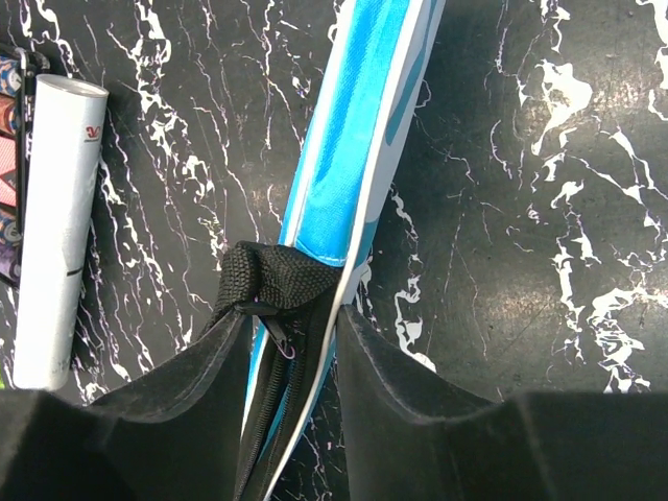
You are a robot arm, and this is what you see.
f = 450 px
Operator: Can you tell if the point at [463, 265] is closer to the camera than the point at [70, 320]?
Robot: yes
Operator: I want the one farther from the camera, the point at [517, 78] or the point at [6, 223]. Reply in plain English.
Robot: The point at [6, 223] sits farther back.
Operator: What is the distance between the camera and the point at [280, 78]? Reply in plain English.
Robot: It's 38 centimetres away.
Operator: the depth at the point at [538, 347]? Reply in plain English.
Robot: Somewhere near 33 centimetres.
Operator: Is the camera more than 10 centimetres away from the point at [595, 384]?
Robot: yes
